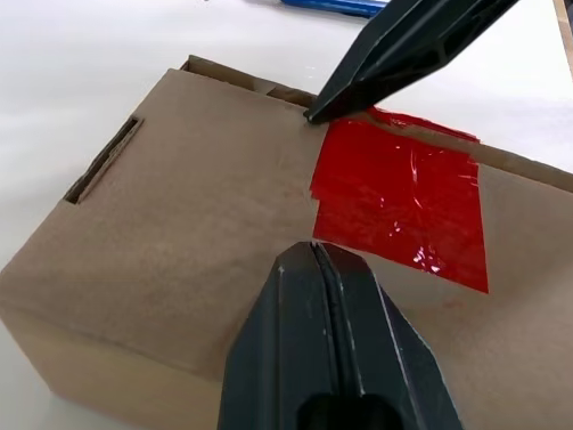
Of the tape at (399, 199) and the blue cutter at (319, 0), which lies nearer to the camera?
tape

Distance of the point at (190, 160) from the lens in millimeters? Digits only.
116

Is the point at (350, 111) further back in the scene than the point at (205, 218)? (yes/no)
yes

